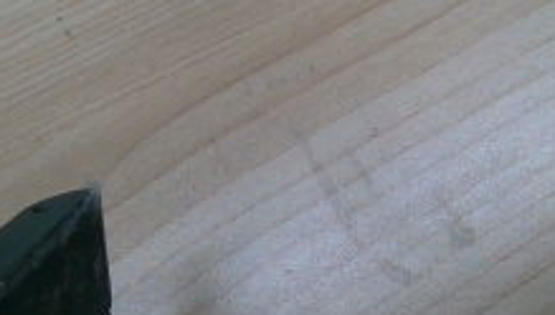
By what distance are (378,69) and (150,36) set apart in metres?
0.06

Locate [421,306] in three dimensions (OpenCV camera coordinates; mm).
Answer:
(30, 31, 113)

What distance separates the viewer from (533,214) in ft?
0.38

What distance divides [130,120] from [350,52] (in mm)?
57

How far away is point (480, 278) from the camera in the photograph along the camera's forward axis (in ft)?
0.37

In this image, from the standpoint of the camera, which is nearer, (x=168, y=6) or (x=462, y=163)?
(x=462, y=163)

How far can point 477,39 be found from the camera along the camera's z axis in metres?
0.13

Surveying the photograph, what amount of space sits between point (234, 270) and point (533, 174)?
0.07 meters

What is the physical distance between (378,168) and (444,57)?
0.03 meters

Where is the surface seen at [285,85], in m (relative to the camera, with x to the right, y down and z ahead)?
(0.002, -0.018, 0.136)

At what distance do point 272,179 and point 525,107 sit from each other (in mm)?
61

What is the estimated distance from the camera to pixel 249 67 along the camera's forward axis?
139mm

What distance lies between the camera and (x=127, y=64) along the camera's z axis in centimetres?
14.4

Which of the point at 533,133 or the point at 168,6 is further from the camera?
the point at 168,6

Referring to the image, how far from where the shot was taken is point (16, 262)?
7.0 centimetres

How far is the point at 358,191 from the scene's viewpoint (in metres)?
0.12

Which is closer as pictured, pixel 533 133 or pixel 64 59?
pixel 533 133

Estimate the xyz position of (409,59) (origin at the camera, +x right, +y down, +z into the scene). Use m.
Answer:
(0.032, -0.024, 0.134)

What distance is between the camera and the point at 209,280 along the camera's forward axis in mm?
120

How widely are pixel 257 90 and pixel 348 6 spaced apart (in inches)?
1.28

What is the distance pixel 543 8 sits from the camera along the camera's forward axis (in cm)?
13.5
